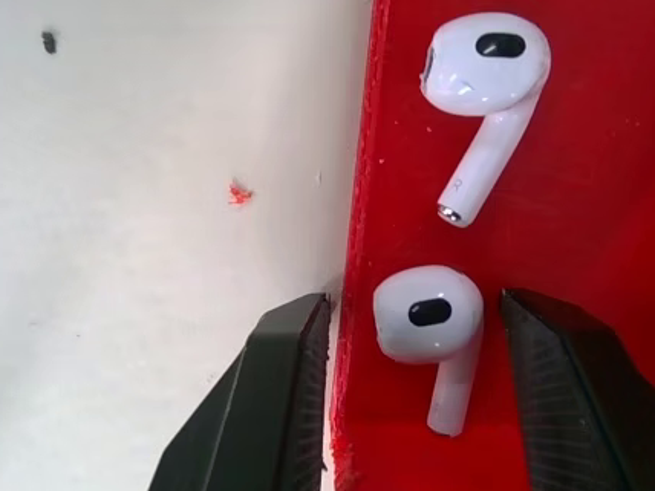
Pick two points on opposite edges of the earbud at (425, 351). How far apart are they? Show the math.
Physical span ≈ 1.5 cm
Endpoints: (383, 351), (478, 351)
Apparent span = 478 − 383 = 95 px
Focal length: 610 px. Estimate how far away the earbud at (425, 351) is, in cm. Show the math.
Distance = focal length × physical span ÷ apparent span = 610 × 1.5 ÷ 95 = 9.6 cm
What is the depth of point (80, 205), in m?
0.101
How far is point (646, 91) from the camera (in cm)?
9.7
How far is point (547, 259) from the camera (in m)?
0.102
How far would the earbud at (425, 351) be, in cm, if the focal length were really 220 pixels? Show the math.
Distance = focal length × physical span ÷ apparent span = 220 × 1.5 ÷ 95 = 3.5 cm
